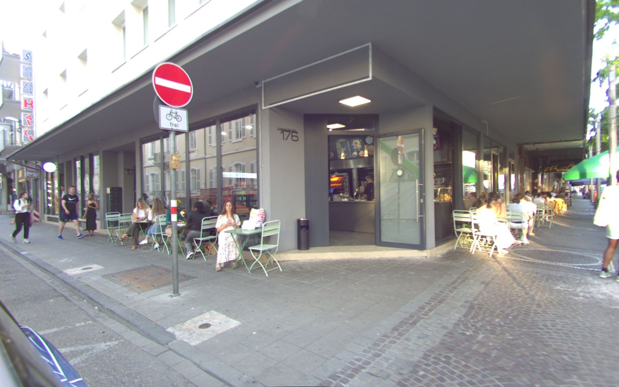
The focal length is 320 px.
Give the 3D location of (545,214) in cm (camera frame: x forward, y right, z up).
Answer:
(1158, 864, -77)

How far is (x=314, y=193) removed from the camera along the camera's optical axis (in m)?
6.81

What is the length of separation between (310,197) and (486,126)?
22.3 feet

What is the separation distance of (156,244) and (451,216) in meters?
7.76

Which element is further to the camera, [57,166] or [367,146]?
[57,166]

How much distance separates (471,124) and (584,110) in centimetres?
329

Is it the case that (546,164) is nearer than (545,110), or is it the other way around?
(545,110)

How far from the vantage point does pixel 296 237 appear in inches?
257

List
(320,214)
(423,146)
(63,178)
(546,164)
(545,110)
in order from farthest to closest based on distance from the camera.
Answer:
(546,164)
(63,178)
(545,110)
(320,214)
(423,146)

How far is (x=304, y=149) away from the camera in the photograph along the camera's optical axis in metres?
6.76

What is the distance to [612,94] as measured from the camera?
463 inches

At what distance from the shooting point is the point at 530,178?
19.6 m

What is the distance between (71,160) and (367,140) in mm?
13501

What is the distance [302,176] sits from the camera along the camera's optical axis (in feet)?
22.1

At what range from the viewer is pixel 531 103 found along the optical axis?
8169 mm

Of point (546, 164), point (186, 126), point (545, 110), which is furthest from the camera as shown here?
point (546, 164)

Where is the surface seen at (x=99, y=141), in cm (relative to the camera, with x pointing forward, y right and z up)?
(1230, -785, 190)

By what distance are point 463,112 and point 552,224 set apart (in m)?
7.59

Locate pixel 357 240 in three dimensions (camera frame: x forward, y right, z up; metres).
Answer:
(7.62, 1.26, -1.10)

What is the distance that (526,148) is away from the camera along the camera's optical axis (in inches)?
636

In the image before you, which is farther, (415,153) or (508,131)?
(508,131)

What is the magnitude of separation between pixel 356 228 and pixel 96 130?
29.6 feet

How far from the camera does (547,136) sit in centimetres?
1337
